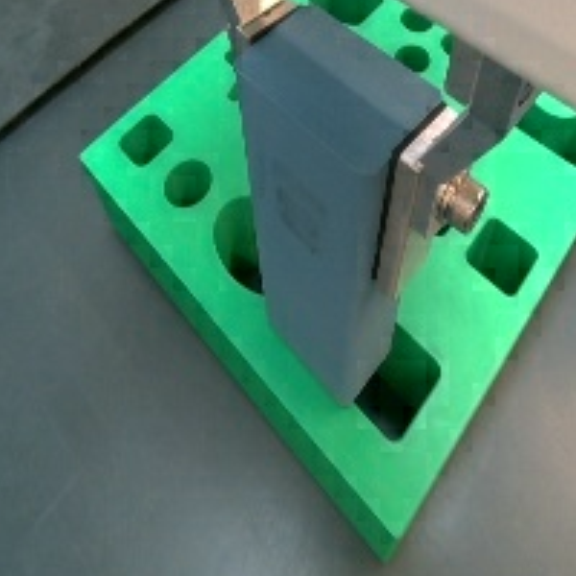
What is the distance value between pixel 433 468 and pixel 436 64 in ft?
0.61

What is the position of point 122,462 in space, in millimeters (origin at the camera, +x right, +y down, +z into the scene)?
(-87, 69, 240)

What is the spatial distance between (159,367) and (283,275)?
0.12 m

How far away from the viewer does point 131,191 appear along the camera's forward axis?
0.25m

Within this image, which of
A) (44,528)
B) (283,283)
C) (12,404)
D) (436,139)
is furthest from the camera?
(12,404)

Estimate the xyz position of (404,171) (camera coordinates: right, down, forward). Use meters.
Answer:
(0.028, -0.021, 0.108)

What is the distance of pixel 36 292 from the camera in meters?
0.29

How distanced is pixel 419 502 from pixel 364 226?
0.10m

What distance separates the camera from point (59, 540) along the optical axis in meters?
0.23

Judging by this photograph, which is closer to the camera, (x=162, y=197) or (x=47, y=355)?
(x=162, y=197)

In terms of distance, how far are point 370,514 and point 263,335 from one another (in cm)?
7.4

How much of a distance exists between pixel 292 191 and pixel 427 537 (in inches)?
5.88

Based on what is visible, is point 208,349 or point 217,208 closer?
point 217,208

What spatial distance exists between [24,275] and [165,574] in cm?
17.8

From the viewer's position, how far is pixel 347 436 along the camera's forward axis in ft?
0.60

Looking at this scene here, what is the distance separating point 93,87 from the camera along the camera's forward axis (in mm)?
373

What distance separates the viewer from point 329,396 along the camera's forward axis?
0.19 m

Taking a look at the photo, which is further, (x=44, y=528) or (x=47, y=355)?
(x=47, y=355)

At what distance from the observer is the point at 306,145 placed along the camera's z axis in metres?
0.12

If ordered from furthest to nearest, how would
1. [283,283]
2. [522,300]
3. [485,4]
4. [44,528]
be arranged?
[44,528] → [522,300] → [283,283] → [485,4]

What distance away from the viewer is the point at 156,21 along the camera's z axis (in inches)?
15.85

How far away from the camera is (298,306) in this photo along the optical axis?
17.0cm

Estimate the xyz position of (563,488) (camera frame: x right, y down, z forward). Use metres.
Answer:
(0.134, 0.073, 0.214)
